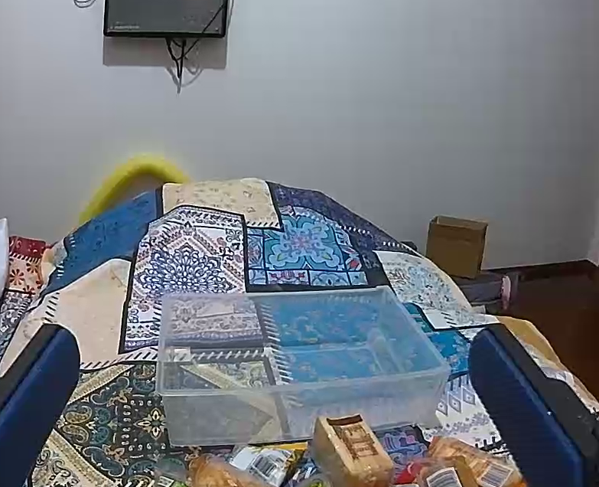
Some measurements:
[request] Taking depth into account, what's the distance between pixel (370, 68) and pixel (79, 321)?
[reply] Roughly 1.354 meters in a straight line.
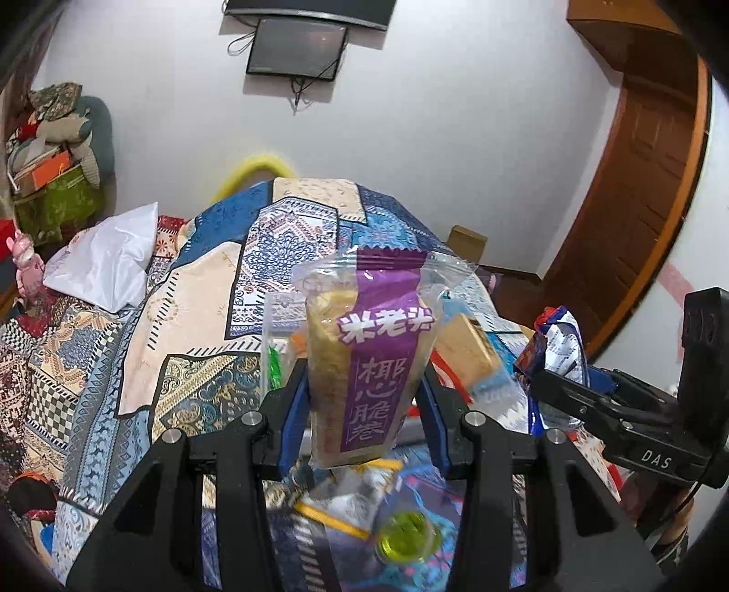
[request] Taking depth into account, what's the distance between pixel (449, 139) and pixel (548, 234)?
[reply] Roughly 1.173 meters in a straight line.
